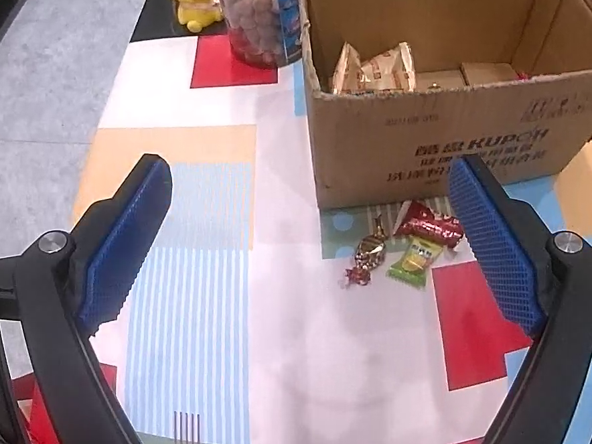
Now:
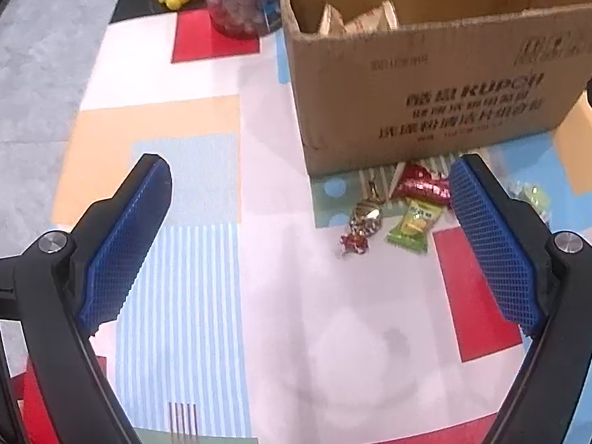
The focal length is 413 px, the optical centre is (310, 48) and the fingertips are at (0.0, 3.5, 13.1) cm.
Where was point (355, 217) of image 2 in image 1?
[360, 251]
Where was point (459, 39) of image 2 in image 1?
[469, 101]
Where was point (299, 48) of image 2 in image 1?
[318, 104]
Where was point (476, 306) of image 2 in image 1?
[466, 339]
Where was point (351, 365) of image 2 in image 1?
[349, 387]
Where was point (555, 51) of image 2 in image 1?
[561, 109]
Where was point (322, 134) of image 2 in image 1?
[334, 176]
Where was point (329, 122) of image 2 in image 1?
[342, 167]
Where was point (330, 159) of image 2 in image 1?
[340, 196]
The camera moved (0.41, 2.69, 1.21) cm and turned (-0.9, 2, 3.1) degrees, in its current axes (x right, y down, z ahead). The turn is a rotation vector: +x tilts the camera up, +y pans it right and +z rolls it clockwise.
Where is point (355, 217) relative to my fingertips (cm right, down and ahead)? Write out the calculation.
Match in image 1: (360, 251)
Lens distortion: too large to triangulate
Estimated depth ~ 27.6 cm
Right of the camera ~ 3.2 cm
Down from the camera ~ 12.0 cm
Offset = (right, down, depth) - fingertips = (3.2, 12.0, 27.6) - (0.0, 3.5, 13.1) = (3.2, 8.5, 14.5) cm
Between the fingers? no
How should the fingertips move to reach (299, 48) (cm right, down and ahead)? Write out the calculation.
Match in image 1: (318, 104)
Lens distortion: small
Corrected for the turn = (318, 104) rotated by (0.9, -2, -3.1) degrees = (306, 97)
Parallax in y = 97 - 48 = 49 px
Pixels from centre = 97 - 48 = 49 px
Depth = (focal length * move down - pixels from centre * move ahead) / parallax = (413 * 2.69 - 49 * 1.21) / 49 = (1110.97 - 59.29) / 49 = 1051.68 / 49 = 21.5 cm
Right of the camera = (x - centre x) * depth / focal length = (299 - 310) * 21.5 / 413 = -0.6 cm
Down from the camera = (y - centre y) * depth / focal length = (48 - 48) * 21.5 / 413 = 0.0 cm
Offset = (right, down, depth) - fingertips = (-0.6, 0.0, 21.5) - (0.0, 3.5, 13.1) = (-0.6, -3.5, 8.4) cm
Between the fingers? no
